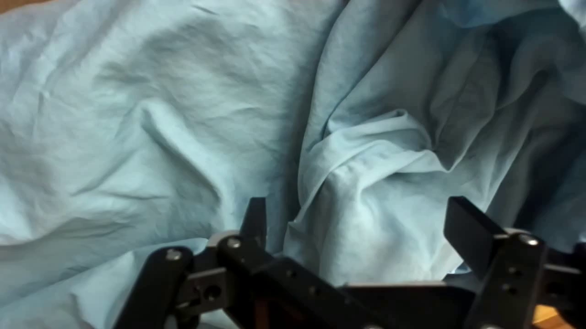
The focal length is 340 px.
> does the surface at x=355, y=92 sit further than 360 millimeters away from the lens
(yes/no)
No.
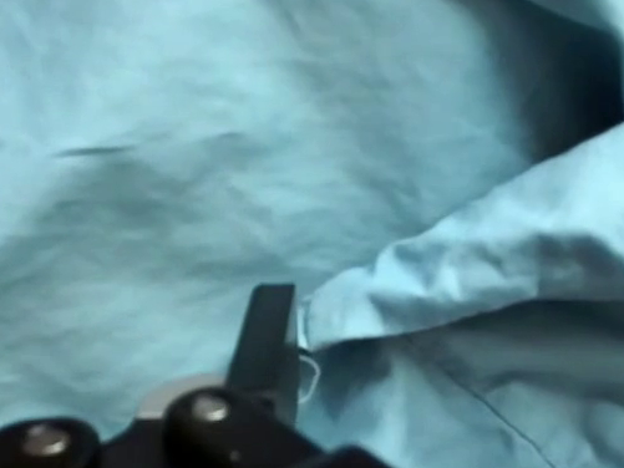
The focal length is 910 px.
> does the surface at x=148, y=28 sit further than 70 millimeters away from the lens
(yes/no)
Yes.
